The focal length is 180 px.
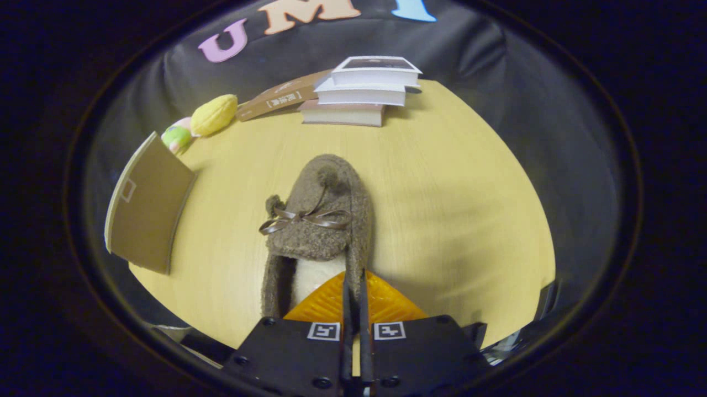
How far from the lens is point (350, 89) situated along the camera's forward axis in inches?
10.13

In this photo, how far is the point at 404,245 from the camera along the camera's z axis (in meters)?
0.191

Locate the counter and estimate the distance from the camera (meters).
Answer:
(453, 209), 0.205 meters

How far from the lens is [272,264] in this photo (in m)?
0.147

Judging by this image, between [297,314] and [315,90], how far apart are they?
380 millimetres

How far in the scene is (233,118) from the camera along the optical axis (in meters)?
0.405

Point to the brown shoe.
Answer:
(320, 220)

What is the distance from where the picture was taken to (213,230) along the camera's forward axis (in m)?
0.223

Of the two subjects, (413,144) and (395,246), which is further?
(413,144)

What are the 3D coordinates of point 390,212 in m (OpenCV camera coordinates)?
(0.039, 0.009, 0.213)

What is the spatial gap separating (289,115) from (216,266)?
37.8 cm

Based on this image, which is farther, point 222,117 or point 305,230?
point 222,117

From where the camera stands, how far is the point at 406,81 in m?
0.248

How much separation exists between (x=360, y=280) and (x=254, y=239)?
163 mm

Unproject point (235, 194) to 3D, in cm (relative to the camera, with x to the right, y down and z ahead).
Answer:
(-20.6, -2.0, 25.4)

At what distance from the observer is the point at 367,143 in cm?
27.2

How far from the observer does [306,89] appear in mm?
291

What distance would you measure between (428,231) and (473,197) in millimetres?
89

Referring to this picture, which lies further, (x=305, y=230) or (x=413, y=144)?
(x=413, y=144)
